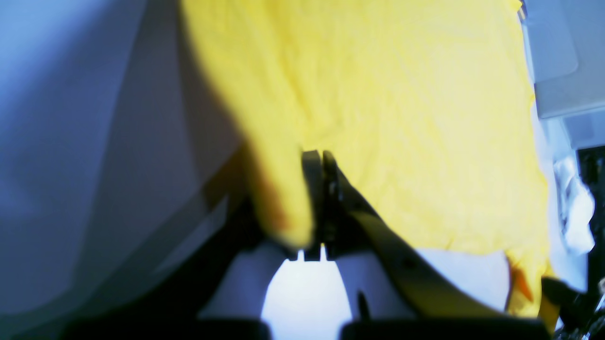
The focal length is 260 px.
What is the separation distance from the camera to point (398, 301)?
0.056 metres

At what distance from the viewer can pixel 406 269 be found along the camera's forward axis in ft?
0.200

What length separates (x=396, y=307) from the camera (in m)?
0.057
